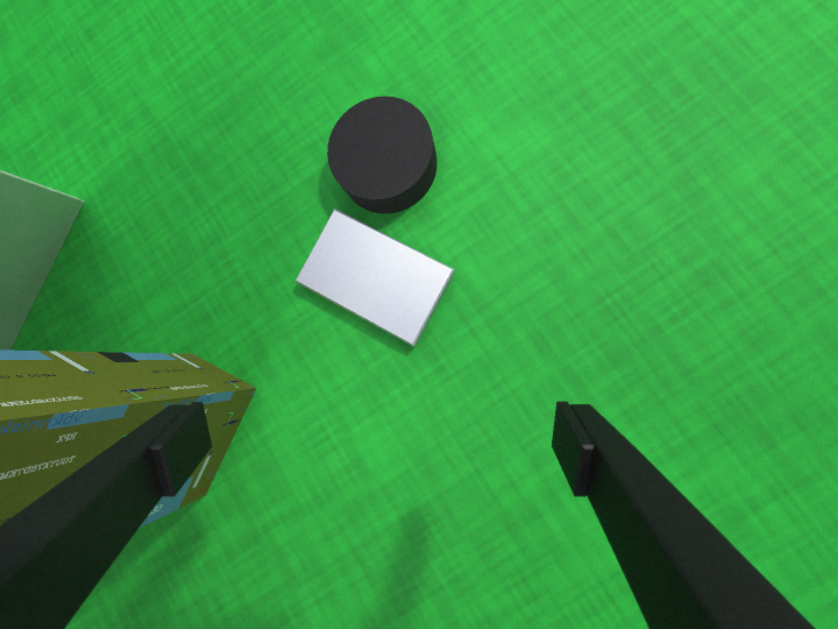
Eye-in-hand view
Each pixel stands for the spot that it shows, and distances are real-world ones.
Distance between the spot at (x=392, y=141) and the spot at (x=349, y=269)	0.06 m
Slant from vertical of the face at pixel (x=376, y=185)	90°
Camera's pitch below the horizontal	79°
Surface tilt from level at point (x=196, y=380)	90°
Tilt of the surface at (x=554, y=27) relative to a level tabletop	0°
